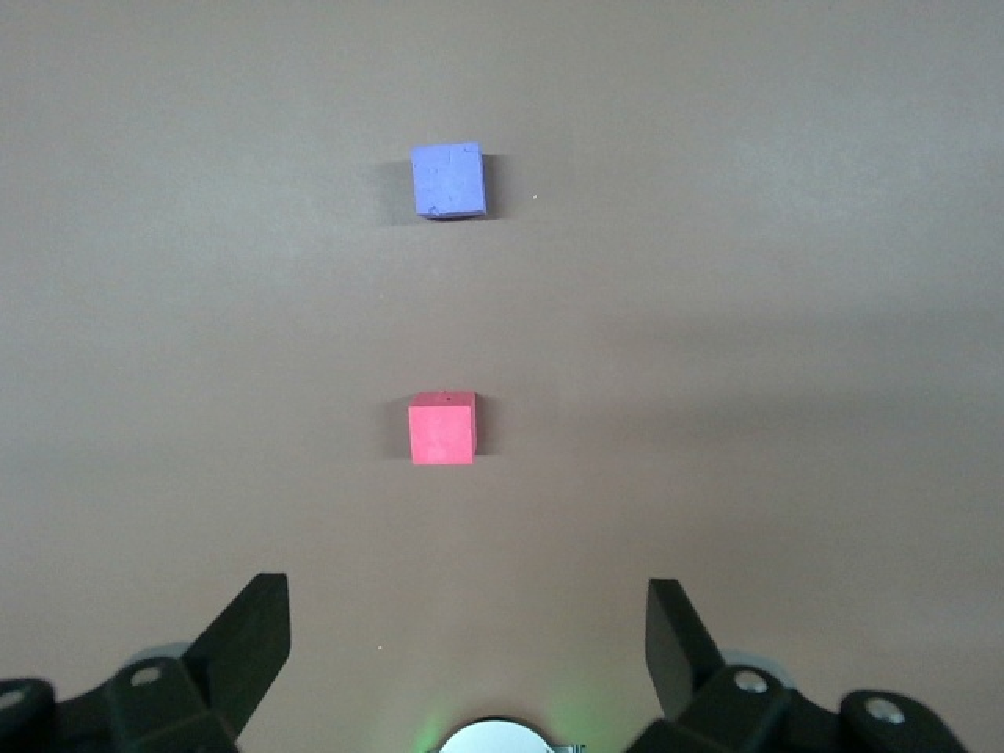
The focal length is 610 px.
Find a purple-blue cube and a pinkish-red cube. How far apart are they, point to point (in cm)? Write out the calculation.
Purple-blue cube: at (451, 179), depth ~ 53.8 cm
Pinkish-red cube: at (441, 429), depth ~ 58.8 cm
Gap across the image ~ 22.5 cm
Depth gap = 58.8 - 53.8 = 5.0 cm
Distance = sqrt(gap across the image**2 + depth gap**2) = sqrt(22.5**2 + 5.0**2) = 23.0 cm
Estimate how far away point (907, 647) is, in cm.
69.7
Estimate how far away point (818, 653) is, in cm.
69.9
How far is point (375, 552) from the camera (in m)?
0.680
